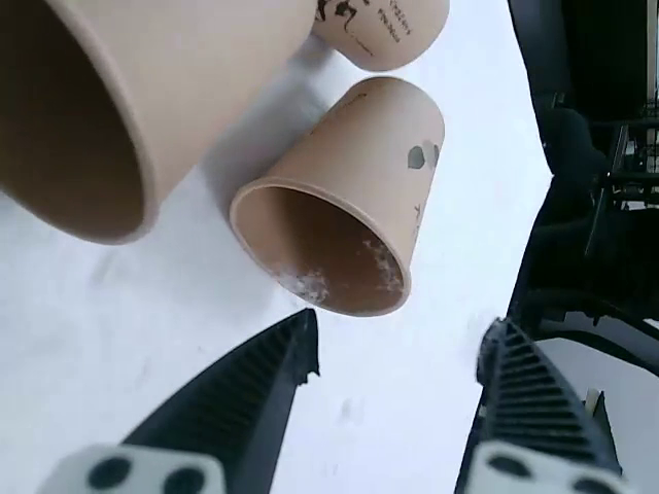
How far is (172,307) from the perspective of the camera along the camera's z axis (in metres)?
0.19

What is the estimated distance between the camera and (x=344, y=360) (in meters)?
0.29

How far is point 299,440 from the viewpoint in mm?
254

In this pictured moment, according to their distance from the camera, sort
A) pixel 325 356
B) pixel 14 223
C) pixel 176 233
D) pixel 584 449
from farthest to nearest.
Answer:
pixel 325 356
pixel 176 233
pixel 14 223
pixel 584 449

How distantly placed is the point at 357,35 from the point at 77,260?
13.3 centimetres

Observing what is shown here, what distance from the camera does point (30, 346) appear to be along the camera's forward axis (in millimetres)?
141

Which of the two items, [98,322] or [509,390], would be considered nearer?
[509,390]

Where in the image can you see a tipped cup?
(350, 227)

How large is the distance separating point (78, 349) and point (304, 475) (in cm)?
15.8

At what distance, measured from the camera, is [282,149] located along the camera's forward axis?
0.23 metres

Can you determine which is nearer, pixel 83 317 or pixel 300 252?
pixel 83 317

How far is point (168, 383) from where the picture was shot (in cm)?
18.6

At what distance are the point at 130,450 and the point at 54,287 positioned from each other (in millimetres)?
93

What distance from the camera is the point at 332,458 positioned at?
283 mm

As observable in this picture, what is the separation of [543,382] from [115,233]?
0.322ft

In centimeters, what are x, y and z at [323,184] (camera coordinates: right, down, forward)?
(-0.5, -2.1, 15.8)

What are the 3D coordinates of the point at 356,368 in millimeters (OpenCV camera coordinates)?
(11, 79, 301)

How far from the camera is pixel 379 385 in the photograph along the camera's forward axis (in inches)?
12.83
